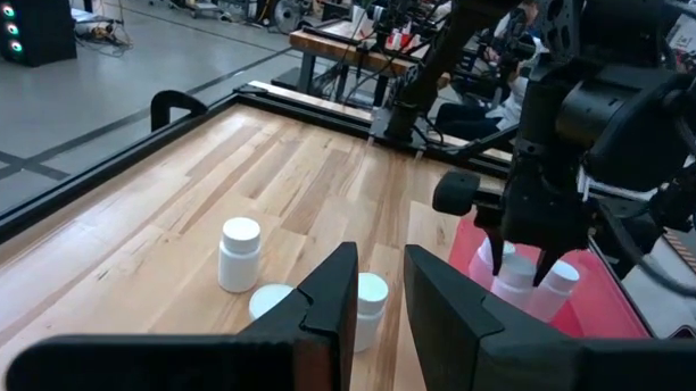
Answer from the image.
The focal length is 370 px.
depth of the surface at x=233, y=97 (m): 0.80
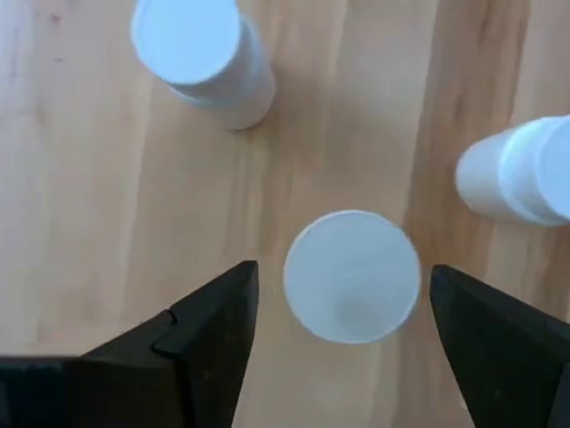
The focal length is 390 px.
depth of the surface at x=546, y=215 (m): 0.12
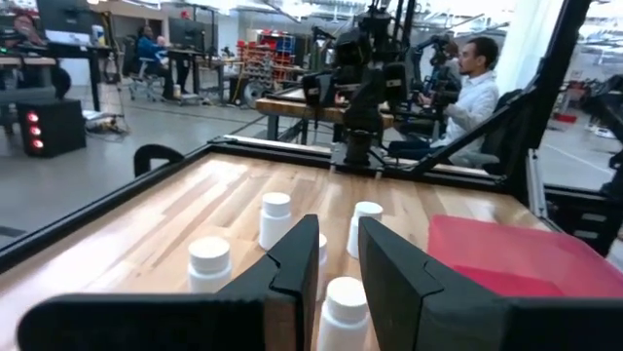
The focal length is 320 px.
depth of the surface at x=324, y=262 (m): 0.33
